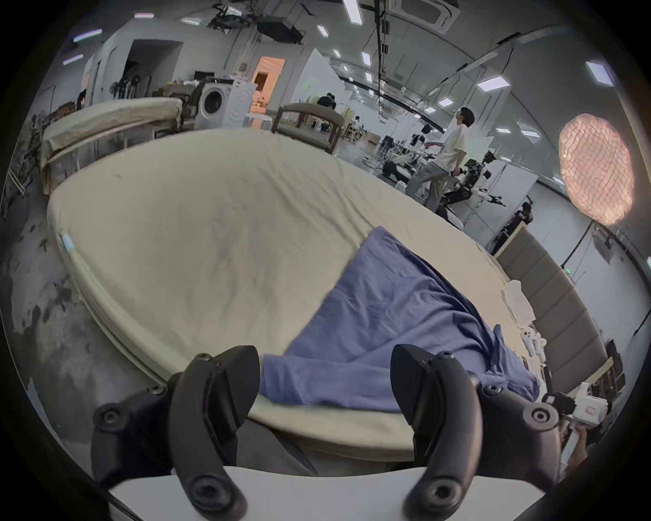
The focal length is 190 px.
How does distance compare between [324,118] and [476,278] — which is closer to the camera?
[476,278]

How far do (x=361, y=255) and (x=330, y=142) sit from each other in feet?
5.112

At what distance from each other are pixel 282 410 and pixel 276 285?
0.510 feet

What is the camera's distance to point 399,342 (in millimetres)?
254

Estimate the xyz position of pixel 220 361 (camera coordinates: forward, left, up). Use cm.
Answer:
(7.3, 4.9, -4.7)

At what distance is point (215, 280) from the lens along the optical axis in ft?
0.714

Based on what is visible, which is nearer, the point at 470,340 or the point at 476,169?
the point at 470,340

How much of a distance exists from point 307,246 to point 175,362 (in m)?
0.261

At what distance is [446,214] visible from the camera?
2393 millimetres

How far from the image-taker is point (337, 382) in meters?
0.188

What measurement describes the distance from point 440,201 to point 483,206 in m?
1.217

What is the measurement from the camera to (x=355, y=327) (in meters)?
0.252

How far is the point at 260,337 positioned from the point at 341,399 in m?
0.113

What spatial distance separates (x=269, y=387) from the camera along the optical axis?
16.1 cm

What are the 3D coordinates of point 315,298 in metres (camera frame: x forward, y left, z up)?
(0.262, 0.015, -0.052)

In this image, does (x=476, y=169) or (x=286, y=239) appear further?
(x=476, y=169)

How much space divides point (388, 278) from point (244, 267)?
25.6cm

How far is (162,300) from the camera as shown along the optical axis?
0.549 ft

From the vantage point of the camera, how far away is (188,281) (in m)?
0.198

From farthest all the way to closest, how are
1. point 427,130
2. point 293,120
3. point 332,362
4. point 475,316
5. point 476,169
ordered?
point 293,120 > point 427,130 > point 476,169 > point 475,316 > point 332,362

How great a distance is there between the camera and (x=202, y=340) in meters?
0.163

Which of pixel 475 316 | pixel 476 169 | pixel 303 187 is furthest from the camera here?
pixel 476 169

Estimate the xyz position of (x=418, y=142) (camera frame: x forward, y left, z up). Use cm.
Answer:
(320.7, -193.0, 247.0)
